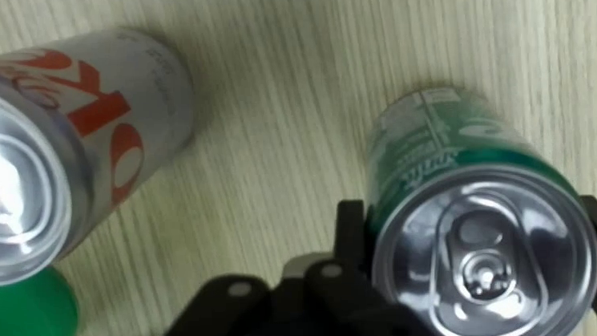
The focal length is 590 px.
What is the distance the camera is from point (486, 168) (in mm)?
133

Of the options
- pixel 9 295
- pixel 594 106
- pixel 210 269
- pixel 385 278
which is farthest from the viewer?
pixel 210 269

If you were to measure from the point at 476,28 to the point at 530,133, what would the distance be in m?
0.05

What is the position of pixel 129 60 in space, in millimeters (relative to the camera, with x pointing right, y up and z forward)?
(-55, 35, 200)

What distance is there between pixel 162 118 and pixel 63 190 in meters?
0.06

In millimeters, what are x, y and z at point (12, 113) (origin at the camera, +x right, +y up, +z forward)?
(-66, 13, 144)

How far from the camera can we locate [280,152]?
25.2 cm

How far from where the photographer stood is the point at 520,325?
0.446 ft

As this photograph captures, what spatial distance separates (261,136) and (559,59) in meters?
0.12

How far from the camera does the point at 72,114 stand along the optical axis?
15.6 cm

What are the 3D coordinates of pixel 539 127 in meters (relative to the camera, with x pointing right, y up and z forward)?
(0.098, 0.017, 0.231)

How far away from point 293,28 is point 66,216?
12.1 cm

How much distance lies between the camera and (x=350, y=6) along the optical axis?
0.750ft

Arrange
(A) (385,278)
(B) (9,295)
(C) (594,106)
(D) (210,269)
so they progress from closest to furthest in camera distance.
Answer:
(A) (385,278)
(C) (594,106)
(B) (9,295)
(D) (210,269)

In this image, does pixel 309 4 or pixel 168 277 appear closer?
pixel 309 4

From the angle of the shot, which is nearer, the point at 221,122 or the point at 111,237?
the point at 221,122

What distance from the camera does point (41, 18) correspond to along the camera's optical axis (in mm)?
249

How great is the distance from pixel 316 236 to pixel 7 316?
125 mm

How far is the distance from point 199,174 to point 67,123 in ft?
0.36

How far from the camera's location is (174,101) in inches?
8.59

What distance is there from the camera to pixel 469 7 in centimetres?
22.1

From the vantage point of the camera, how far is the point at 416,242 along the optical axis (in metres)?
0.14

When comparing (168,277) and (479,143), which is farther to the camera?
(168,277)
